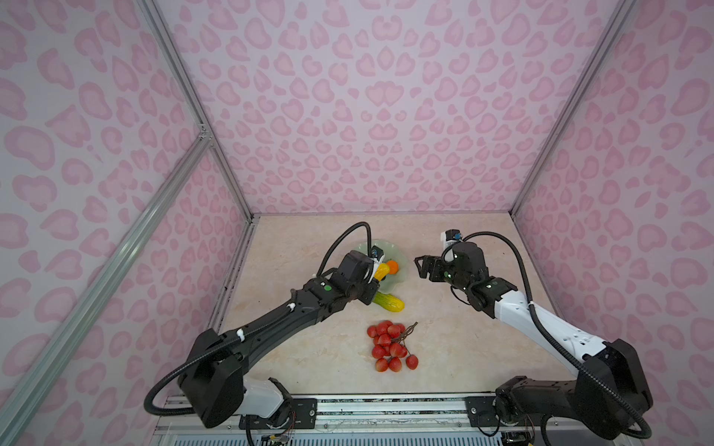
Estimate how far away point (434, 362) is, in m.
0.835
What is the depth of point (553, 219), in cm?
103.6
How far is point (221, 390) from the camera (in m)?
0.403
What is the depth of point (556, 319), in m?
0.503
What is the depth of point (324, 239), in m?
1.147
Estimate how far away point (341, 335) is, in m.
0.892
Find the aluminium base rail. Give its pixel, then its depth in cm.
(431, 414), 75.8 cm
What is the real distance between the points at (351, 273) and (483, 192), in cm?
83.3
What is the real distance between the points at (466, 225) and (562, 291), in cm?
42.0
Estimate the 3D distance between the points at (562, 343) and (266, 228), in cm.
106.9
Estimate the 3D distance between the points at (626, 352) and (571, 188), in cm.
68.8
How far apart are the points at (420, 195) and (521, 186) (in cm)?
41.8
